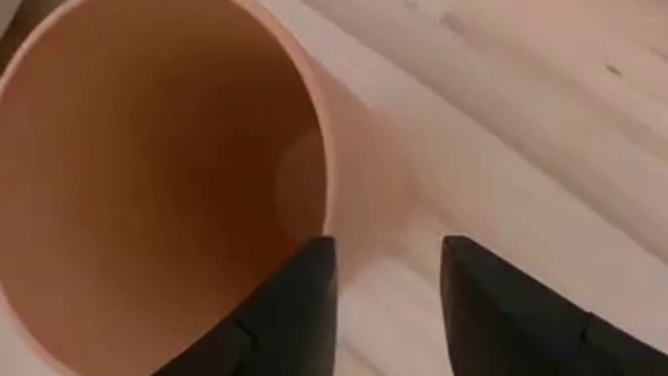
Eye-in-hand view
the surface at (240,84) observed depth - 193 mm
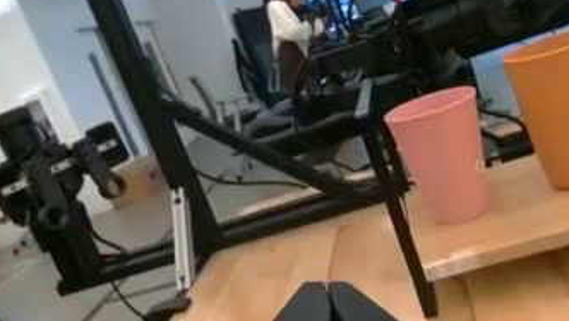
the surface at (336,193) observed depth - 786 mm
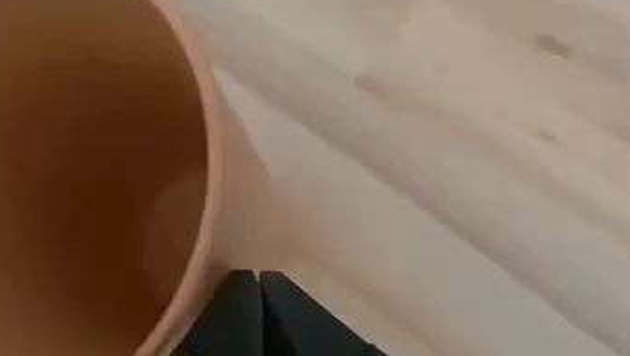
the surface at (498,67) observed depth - 210 mm
